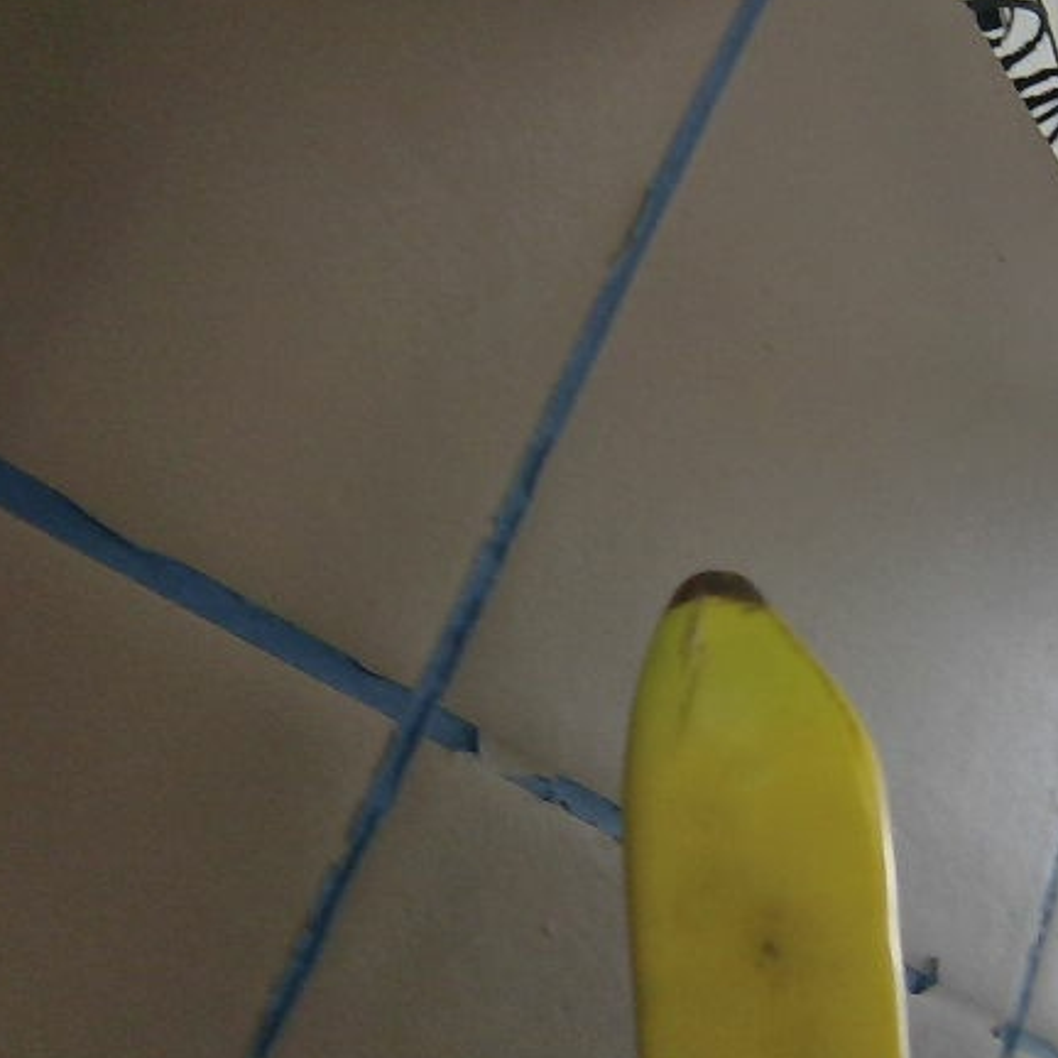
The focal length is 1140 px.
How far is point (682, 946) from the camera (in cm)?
13.5
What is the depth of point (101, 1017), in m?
0.288
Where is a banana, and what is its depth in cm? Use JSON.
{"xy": [760, 853], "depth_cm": 13.2}
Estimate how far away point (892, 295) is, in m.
0.498
